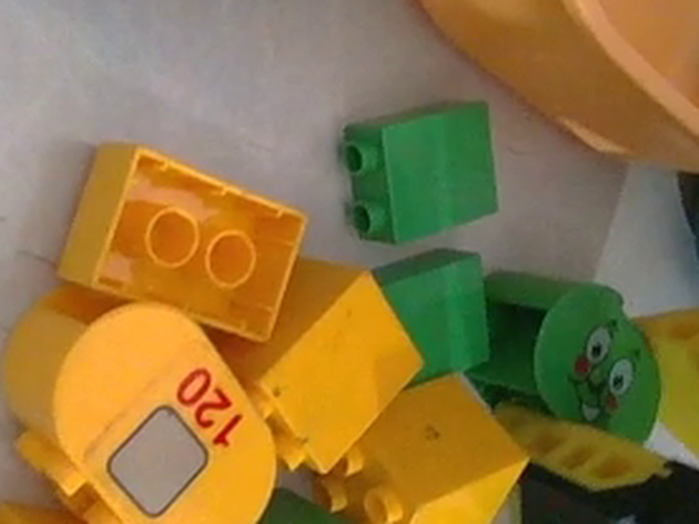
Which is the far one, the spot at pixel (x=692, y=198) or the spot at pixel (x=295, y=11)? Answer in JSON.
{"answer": "spot at pixel (x=692, y=198)"}
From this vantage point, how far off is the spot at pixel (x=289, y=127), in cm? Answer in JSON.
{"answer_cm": 25.5}
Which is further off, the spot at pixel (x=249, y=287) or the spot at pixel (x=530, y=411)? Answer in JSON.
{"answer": "spot at pixel (x=530, y=411)"}
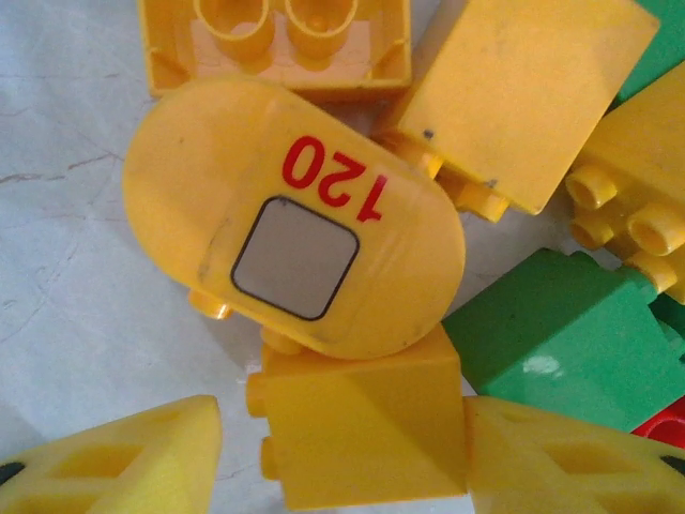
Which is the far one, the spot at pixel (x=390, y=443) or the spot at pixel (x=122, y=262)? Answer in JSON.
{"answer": "spot at pixel (x=122, y=262)"}
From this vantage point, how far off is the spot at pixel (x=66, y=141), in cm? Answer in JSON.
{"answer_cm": 9.6}
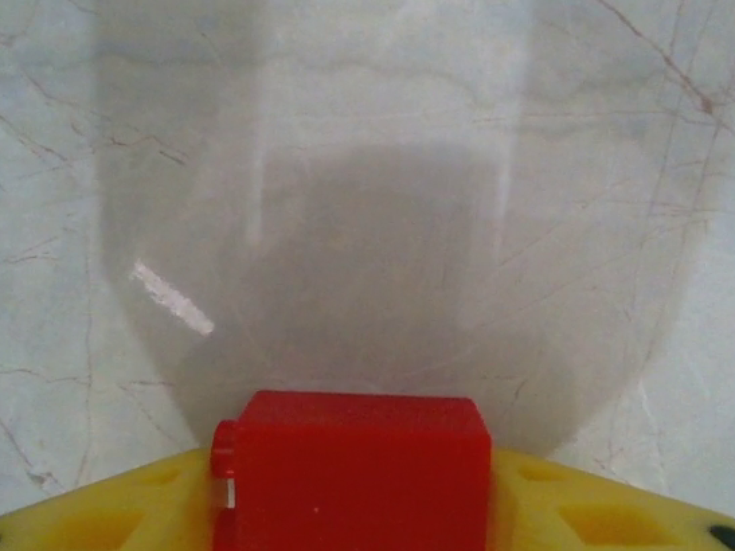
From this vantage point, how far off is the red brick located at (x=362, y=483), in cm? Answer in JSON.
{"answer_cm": 7.6}
